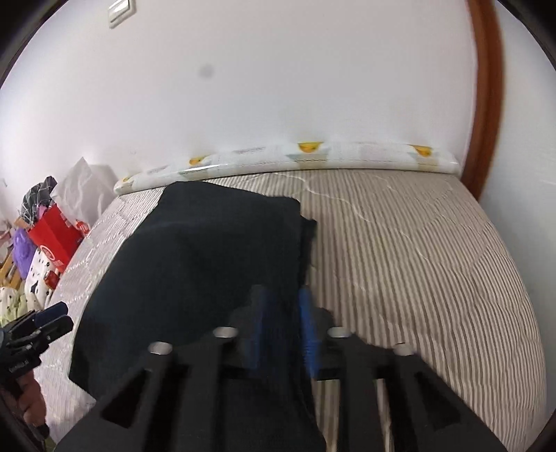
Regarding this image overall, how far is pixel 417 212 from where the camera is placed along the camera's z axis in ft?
0.860

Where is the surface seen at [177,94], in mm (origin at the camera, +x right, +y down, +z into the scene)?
(-219, -298, 341)

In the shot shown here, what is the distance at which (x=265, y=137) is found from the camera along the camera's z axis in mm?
403

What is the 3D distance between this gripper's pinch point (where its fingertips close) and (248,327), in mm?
52

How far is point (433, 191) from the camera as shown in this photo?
0.295m

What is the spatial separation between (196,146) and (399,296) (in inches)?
18.62

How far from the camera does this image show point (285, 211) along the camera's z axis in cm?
23.1

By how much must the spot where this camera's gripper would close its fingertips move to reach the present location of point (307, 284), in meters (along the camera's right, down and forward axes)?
(0.025, 0.013, 0.086)

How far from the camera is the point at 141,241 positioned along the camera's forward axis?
8.01 inches

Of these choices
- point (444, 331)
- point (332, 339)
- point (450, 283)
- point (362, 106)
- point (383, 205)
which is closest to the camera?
point (332, 339)

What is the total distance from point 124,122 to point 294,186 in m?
0.471

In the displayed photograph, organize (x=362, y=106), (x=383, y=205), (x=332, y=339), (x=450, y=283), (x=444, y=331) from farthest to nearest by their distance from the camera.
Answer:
(x=362, y=106), (x=383, y=205), (x=450, y=283), (x=444, y=331), (x=332, y=339)

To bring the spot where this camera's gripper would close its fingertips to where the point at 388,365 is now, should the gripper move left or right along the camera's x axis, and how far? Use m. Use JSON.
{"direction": "right", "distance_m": 0.037}

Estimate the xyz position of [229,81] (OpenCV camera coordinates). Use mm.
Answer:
(-100, -297, 324)

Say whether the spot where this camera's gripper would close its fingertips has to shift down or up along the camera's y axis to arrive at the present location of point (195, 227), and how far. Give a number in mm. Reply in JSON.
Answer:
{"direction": "up", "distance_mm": 45}

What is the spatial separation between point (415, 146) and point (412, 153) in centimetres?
2.9

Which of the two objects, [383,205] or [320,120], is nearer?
[383,205]

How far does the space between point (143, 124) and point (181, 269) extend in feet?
1.442

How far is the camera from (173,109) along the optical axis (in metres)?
0.366

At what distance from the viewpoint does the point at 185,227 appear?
8.21 inches

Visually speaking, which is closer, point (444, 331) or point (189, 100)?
point (444, 331)

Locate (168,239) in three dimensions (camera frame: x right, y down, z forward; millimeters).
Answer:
(-116, 3, 199)

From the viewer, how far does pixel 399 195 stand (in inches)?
11.58

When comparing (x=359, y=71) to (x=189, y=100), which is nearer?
(x=359, y=71)

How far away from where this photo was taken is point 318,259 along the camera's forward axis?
0.773 feet

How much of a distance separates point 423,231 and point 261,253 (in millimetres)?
210

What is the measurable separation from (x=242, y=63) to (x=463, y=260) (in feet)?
1.546
